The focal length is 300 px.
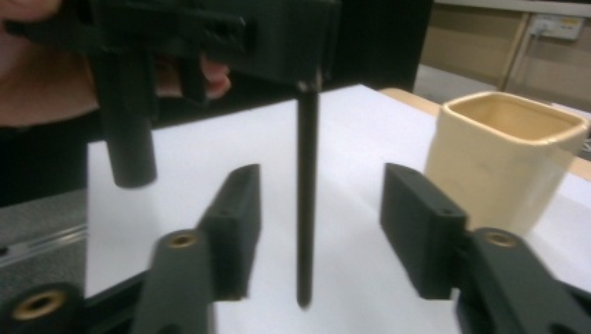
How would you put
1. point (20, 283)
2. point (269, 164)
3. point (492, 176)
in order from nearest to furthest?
point (492, 176)
point (269, 164)
point (20, 283)

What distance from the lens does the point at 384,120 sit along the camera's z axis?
1.569ft

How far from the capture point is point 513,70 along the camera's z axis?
1409mm

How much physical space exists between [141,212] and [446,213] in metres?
0.305

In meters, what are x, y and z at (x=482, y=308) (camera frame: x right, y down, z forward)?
(0.039, 0.029, 0.062)

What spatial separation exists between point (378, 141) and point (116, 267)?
1.115 ft

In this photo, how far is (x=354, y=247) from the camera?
26.8 cm

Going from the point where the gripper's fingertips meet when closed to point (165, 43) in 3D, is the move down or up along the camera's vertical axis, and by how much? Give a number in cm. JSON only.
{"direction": "up", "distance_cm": 4.6}

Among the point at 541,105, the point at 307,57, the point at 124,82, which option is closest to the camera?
the point at 307,57

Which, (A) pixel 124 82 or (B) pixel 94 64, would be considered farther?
(B) pixel 94 64

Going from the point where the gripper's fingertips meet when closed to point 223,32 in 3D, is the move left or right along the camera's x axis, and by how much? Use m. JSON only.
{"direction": "left", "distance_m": 0.030}

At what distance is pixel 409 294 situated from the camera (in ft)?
0.748

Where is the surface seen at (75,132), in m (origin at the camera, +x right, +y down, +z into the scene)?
(-0.839, -0.130, 1.152)

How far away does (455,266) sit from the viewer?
7.3 cm

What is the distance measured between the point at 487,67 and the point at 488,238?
1.754 meters

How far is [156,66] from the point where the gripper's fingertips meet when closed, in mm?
107

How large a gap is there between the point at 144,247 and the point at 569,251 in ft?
1.216

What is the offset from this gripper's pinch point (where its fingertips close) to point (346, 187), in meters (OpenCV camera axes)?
(0.048, 0.016, 0.226)

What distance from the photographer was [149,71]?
0.119m

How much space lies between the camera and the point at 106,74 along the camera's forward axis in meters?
0.145

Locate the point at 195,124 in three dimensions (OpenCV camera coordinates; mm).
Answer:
(-154, -66, 469)

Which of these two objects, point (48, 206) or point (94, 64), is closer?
point (94, 64)

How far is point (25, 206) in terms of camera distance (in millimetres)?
1340

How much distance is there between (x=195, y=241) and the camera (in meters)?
0.066

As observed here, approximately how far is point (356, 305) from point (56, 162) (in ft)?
4.477
